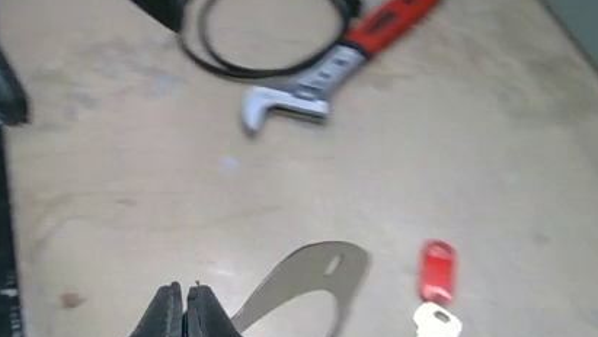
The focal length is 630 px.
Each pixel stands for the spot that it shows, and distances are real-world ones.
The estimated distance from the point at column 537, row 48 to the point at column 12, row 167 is 47.1 cm.
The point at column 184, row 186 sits 50.6 cm from the camera.
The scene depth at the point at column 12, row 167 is 51.9 cm.
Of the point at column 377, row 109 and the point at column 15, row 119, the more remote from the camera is the point at column 377, row 109.
